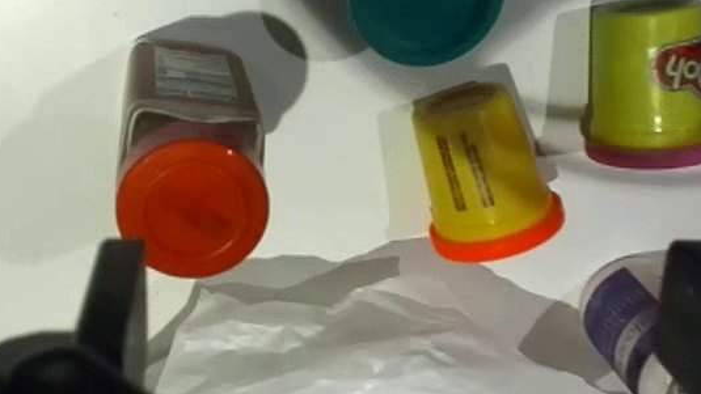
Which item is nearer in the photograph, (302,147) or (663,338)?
(663,338)

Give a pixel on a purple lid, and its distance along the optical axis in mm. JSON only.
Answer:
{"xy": [657, 156], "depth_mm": 361}

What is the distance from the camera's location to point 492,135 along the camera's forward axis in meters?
0.353

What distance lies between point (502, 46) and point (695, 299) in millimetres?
234

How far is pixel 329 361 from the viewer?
363 mm

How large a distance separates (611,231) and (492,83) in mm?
91

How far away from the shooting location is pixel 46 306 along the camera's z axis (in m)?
0.394

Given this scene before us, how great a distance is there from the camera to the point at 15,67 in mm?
346

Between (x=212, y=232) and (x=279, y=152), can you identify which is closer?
(x=212, y=232)

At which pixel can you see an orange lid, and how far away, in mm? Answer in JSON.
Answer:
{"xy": [502, 242], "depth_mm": 361}

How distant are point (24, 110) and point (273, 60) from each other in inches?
3.84

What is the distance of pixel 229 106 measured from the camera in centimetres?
30.5

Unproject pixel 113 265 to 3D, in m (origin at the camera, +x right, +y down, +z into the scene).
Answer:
(-0.035, 0.010, 0.141)

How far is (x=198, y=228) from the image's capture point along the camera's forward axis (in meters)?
0.267

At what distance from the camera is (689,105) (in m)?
0.355

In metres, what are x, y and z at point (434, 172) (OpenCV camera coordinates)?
(0.030, -0.010, 0.363)

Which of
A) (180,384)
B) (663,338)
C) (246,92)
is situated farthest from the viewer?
(180,384)

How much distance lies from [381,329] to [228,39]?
4.94 inches

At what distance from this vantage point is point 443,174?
0.360 meters
